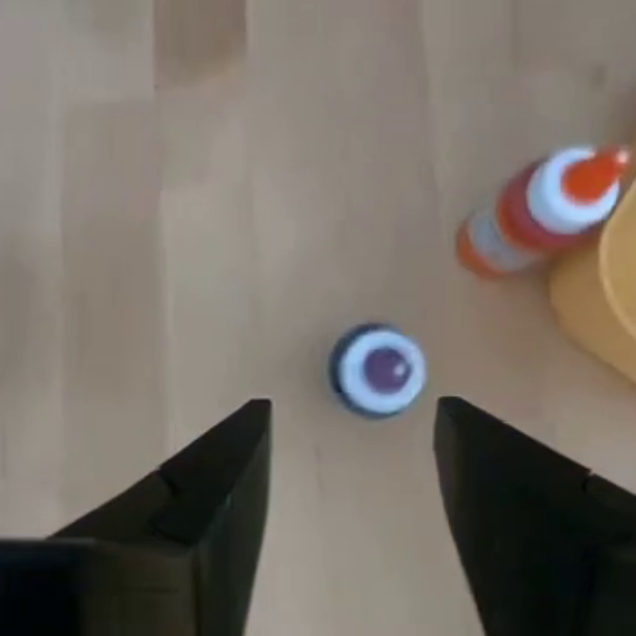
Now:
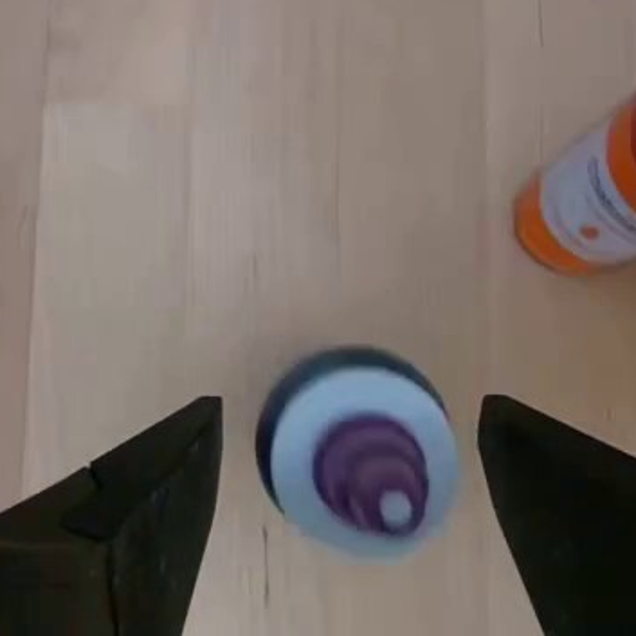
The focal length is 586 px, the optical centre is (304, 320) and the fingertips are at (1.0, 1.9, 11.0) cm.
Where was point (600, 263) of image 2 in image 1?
[504, 272]
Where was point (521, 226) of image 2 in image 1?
[460, 250]
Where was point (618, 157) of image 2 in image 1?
[501, 217]
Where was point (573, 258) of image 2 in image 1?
[489, 269]
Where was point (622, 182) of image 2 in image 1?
[504, 230]
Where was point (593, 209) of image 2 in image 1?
[494, 242]
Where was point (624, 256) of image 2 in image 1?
[514, 268]
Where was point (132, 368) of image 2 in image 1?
[229, 352]
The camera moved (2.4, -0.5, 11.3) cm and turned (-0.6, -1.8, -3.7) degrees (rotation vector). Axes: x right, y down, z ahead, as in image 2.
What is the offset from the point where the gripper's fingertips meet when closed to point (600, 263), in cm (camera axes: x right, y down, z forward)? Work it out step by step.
Match in image 1: (504, 272)
Lens distortion: small
Without the rotation = (504, 272) rotated by (0.6, 1.8, 3.7) degrees = (528, 279)
Parallax in x = 528 - 600 = -72 px
Pixels from centre = 528 - 304 = 224 px
Depth = (focal length * move right - pixels from centre * move ahead) / parallax = (586 * 2.4 - 224 * 11.3) / (-72) = (1406.4 - 2531.2) / (-72) = -1124.8 / (-72) = 15.6 cm
Right of the camera = (x - centre x) * depth / focal length = (600 - 304) * 15.6 / 586 = 7.9 cm
Down from the camera = (y - centre y) * depth / focal length = (263 - 320) * 15.6 / 586 = -1.5 cm
From the fingertips = (right, down, depth) - fingertips = (7.9, -1.5, 15.6) - (1.0, 1.9, 11.0) = (6.9, -3.4, 4.6) cm
Between the fingers? no
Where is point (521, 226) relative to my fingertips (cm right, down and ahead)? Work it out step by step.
Match in image 1: (460, 250)
Lens distortion: small
Without the rotation = (460, 250) rotated by (0.6, 1.8, 3.7) degrees = (485, 254)
Parallax in x = 485 - 521 = -36 px
Pixels from centre = 485 - 304 = 181 px
Depth = (focal length * move right - pixels from centre * move ahead) / parallax = (586 * 2.4 - 181 * 11.3) / (-36) = (1406.4 - 2045.3) / (-36) = -638.9 / (-36) = 17.7 cm
Right of the camera = (x - centre x) * depth / focal length = (521 - 304) * 17.7 / 586 = 6.6 cm
Down from the camera = (y - centre y) * depth / focal length = (226 - 320) * 17.7 / 586 = -2.8 cm
From the fingertips = (right, down, depth) - fingertips = (6.6, -2.8, 17.7) - (1.0, 1.9, 11.0) = (5.6, -4.7, 6.7) cm
Between the fingers? no
